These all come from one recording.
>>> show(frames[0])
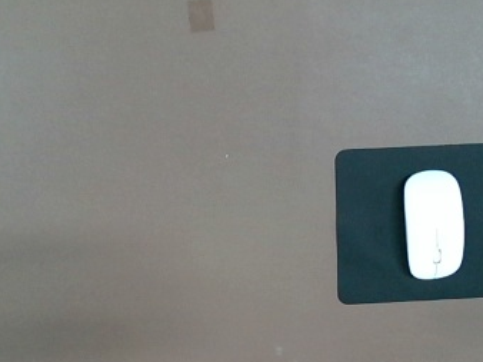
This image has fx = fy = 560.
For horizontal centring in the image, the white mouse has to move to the left.
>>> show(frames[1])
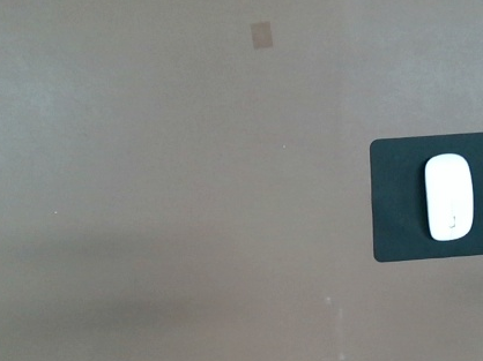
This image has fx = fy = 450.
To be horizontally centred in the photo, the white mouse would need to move left.
